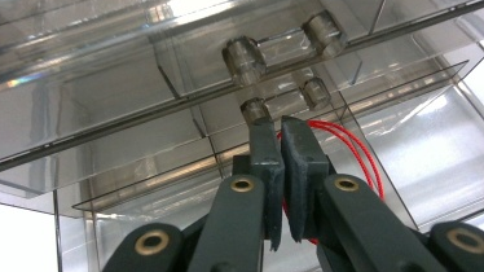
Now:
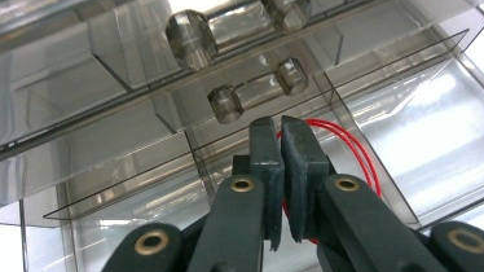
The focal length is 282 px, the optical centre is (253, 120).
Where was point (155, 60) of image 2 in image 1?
[206, 73]
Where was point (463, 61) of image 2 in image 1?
[462, 88]
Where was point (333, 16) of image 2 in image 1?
[357, 44]
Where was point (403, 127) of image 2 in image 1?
[405, 144]
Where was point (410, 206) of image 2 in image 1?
[411, 216]
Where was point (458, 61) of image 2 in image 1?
[457, 87]
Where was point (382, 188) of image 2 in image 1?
[386, 197]
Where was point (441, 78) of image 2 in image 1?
[440, 101]
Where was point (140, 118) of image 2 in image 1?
[179, 122]
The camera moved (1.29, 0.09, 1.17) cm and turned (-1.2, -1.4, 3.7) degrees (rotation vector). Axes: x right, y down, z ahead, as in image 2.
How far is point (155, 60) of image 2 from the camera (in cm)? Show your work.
Same point in image 1: (206, 73)
Lens distortion: small
Without the rotation = (206, 73) rotated by (1.2, 1.4, -3.7) degrees = (210, 70)
Disparity in x = 210 - 155 = 55 px
Pixels from centre = 210 - 253 = -43 px
Depth = (focal length × move right - pixels from centre × move ahead) / disparity = (282 × 1.29 - (-43) × 1.17) / 55 = (363.78 - (-50.31)) / 55 = 414.09 / 55 = 7.5 cm
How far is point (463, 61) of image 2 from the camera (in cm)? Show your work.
Same point in image 1: (462, 88)
Lens distortion: small
Without the rotation = (462, 88) rotated by (1.2, 1.4, -3.7) degrees = (471, 67)
Disparity in x = 471 - 463 = 8 px, too small to triangulate
Depth by eye ≈ 15.0 cm
